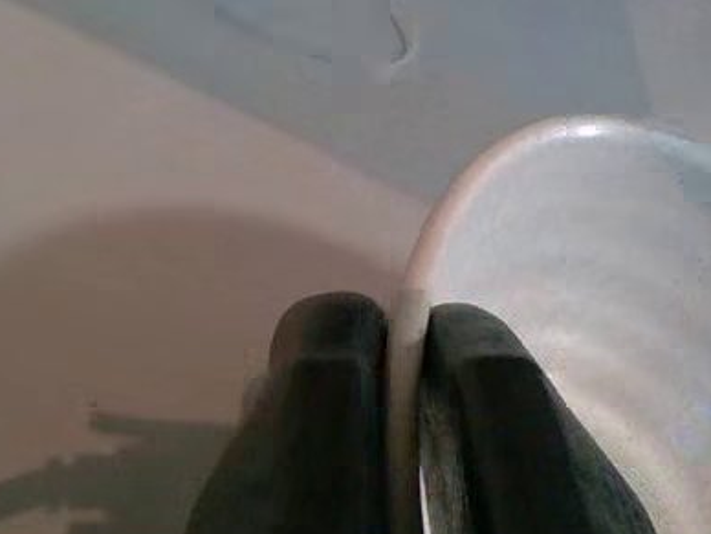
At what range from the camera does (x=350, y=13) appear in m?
0.247

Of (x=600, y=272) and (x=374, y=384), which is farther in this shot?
(x=600, y=272)

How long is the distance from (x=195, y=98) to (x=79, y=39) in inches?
1.23

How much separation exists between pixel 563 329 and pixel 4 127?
12.8 cm

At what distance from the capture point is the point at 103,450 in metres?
0.129

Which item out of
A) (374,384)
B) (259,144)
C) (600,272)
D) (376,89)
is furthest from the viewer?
(376,89)

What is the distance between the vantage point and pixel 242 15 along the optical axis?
219 millimetres

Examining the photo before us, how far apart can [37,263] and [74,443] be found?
0.121 ft

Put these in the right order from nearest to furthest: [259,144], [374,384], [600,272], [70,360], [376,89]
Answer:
[374,384] < [70,360] < [600,272] < [259,144] < [376,89]

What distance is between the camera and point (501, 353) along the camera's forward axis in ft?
0.259

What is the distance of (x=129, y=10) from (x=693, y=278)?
15.5 cm

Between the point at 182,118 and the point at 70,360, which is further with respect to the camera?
the point at 182,118

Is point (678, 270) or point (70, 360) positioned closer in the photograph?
point (70, 360)

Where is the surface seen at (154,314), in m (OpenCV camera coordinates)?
(-0.040, 0.009, 0.147)

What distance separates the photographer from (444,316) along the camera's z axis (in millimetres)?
90

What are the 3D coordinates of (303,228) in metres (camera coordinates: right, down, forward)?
(-0.013, -0.009, 0.180)

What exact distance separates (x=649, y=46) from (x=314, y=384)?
335mm

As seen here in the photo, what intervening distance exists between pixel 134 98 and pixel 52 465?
93 millimetres

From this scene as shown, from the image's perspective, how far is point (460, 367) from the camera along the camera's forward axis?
7.7cm

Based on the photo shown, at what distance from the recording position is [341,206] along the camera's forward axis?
0.626 feet

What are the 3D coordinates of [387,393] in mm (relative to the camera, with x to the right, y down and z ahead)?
(3, 14, 83)

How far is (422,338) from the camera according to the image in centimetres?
8.9

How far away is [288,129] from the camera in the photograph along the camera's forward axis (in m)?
0.200
